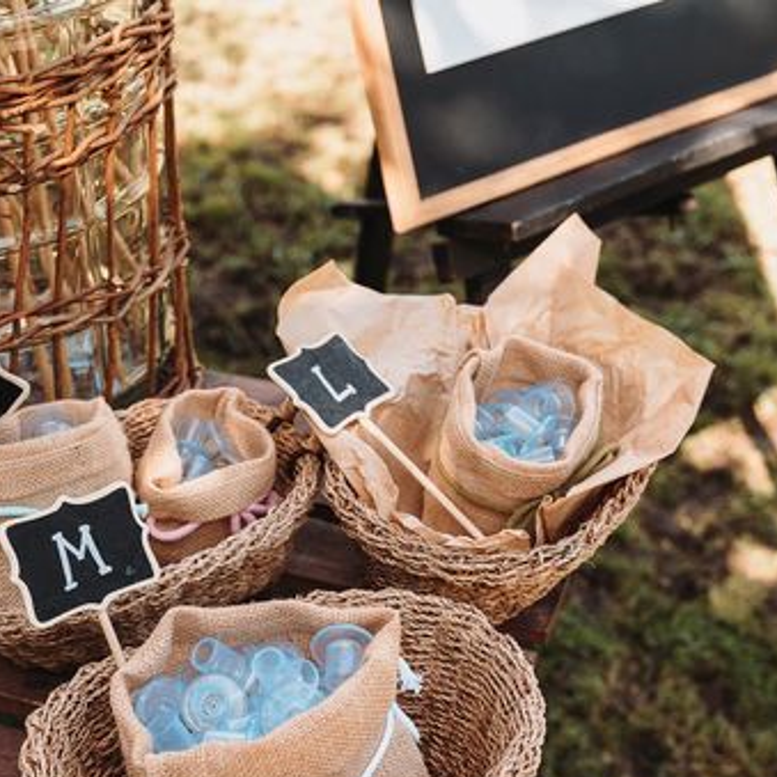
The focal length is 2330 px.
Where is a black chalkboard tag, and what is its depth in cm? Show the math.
Location: (351, 402)
Edges: (299, 351), (482, 535)
Size in the image = √((482 − 299)² + (535 − 351)²) = 260 px
Actual size ≈ 13.2 cm
Depth = focal length × actual size ÷ size in the image = 2330 × 13.2 ÷ 260 = 118.3 cm
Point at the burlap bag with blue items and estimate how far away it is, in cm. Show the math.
Location: (278, 762)
Edges: (129, 773), (402, 720)
Size in the image = √((402 − 129)² + (773 − 720)²) = 278 px
Actual size ≈ 12.3 cm
Depth = focal length × actual size ÷ size in the image = 2330 × 12.3 ÷ 278 = 103.1 cm
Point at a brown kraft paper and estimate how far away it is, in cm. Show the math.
Location: (516, 310)
Edges: (287, 351), (704, 383)
Size in the image = √((704 − 287)² + (383 − 351)²) = 418 px
Actual size ≈ 22.5 cm
Depth = focal length × actual size ÷ size in the image = 2330 × 22.5 ÷ 418 = 125.4 cm
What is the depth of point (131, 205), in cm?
128.9
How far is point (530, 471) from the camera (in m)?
1.15
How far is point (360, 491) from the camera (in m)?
1.18
